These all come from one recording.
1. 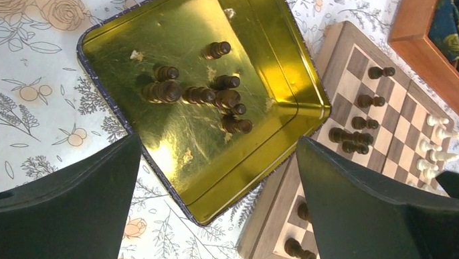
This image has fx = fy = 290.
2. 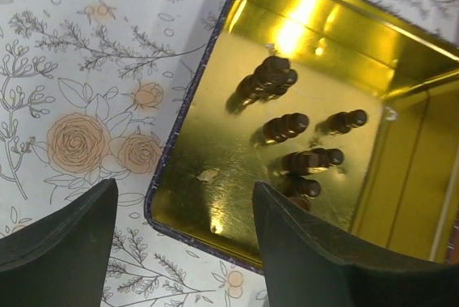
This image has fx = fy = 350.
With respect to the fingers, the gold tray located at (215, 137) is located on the right.
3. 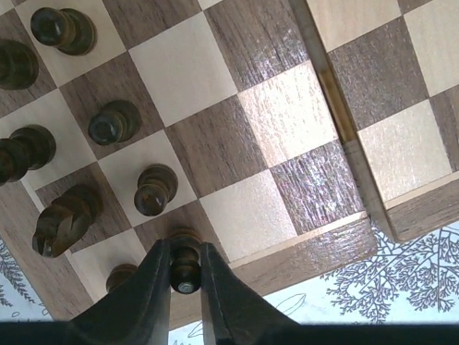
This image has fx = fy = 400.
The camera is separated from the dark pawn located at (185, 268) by 12.9 cm.
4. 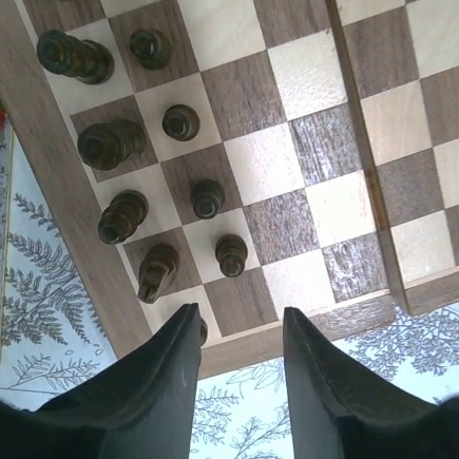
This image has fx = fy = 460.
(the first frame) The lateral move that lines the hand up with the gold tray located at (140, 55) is 6.9 cm to the left.
